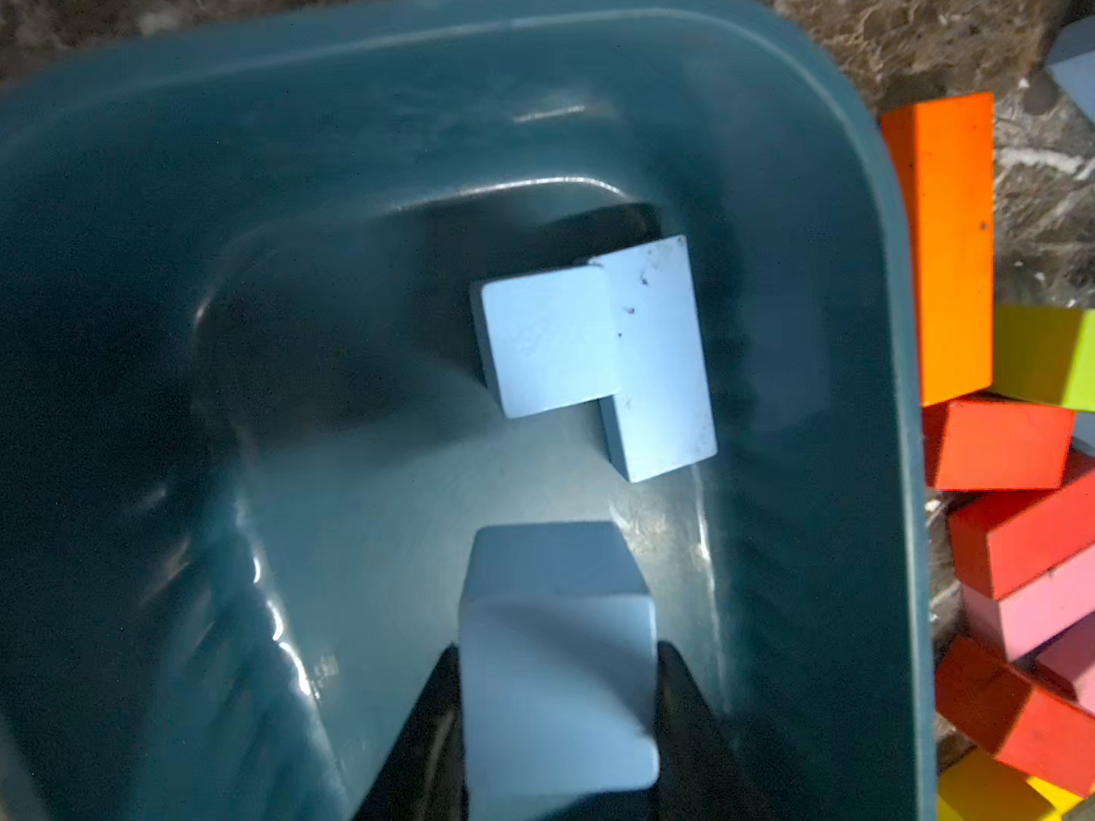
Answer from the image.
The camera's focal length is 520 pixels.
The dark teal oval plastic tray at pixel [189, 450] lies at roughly 12.8 centimeters from the camera.
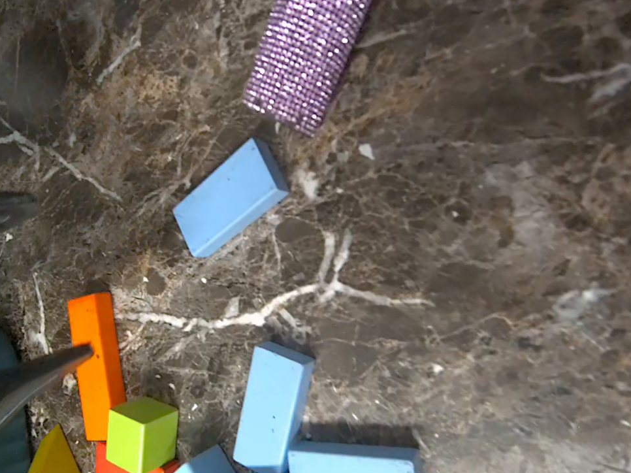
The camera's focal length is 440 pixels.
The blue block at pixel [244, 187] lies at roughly 21.9 centimeters from the camera.
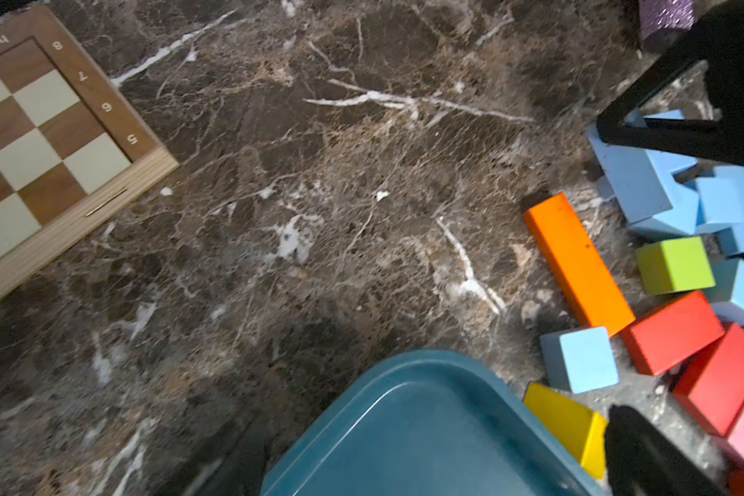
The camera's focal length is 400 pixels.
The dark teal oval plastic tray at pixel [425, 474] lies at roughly 22.4 centimeters from the camera.
